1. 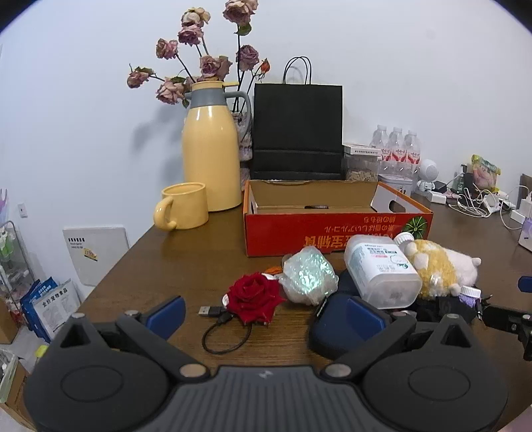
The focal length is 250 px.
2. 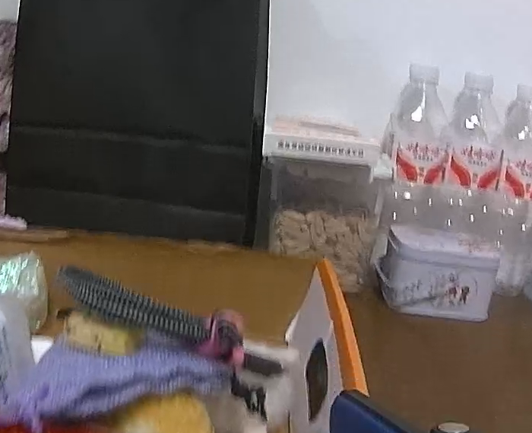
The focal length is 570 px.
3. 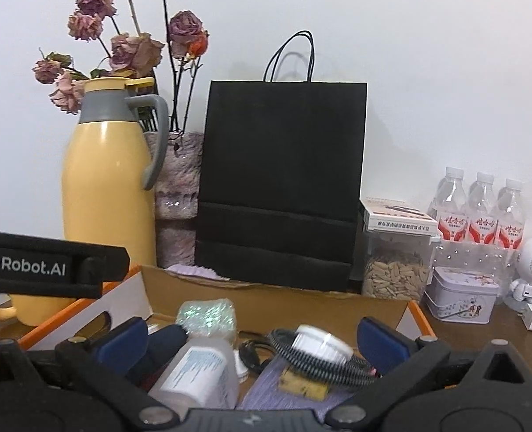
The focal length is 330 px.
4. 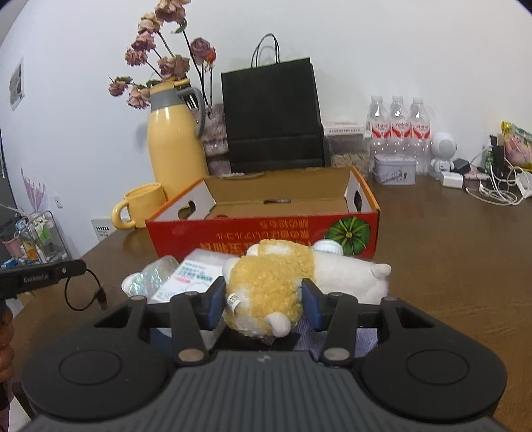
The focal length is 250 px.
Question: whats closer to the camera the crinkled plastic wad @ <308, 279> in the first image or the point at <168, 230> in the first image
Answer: The crinkled plastic wad @ <308, 279> in the first image

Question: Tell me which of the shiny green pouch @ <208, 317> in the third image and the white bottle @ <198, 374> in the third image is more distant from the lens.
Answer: The shiny green pouch

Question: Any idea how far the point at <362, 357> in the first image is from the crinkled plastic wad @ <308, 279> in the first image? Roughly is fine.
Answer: Approx. 183 mm

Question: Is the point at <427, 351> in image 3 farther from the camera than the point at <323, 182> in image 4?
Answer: No

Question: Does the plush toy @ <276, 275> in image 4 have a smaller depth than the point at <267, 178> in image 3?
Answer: Yes

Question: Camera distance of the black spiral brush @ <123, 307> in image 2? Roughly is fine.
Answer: Approx. 224 mm

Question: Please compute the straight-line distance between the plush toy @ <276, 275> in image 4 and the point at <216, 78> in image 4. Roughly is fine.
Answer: Approx. 742 mm

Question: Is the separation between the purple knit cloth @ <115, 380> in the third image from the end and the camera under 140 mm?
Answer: No

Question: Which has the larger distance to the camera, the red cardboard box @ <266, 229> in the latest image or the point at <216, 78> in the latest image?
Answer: The point at <216, 78> in the latest image

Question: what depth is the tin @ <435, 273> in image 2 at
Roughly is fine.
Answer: Approx. 503 mm

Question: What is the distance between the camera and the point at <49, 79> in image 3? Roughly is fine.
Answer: Approx. 504 mm

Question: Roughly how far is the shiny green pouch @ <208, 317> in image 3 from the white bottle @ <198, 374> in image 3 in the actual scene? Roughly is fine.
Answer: Approx. 108 mm

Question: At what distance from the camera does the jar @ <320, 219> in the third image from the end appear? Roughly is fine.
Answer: Approx. 518 mm

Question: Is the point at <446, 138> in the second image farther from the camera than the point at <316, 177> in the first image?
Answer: No

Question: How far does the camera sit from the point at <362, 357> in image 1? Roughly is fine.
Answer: Approx. 65 mm

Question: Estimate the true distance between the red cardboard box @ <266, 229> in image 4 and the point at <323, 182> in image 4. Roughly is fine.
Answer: Approx. 238 mm

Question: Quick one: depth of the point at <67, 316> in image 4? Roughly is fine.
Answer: Approx. 256 mm

